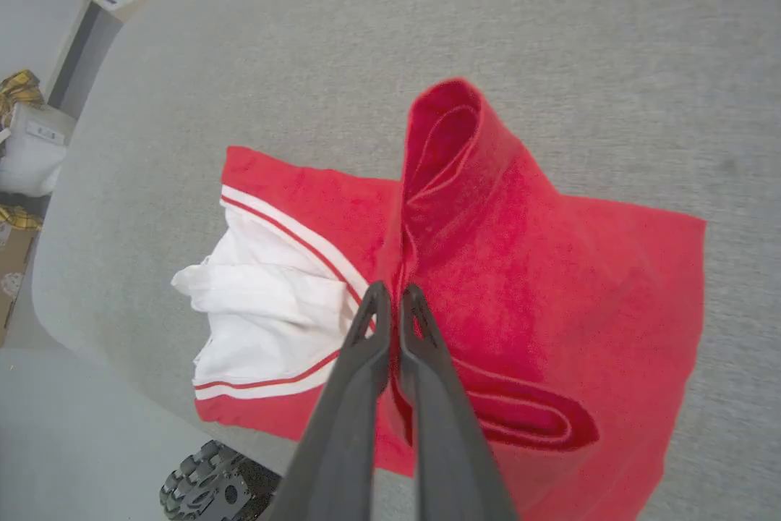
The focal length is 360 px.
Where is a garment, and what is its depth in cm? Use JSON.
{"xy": [569, 289], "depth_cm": 14.8}
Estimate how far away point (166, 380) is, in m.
0.311
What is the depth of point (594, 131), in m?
0.183
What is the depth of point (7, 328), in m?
1.326
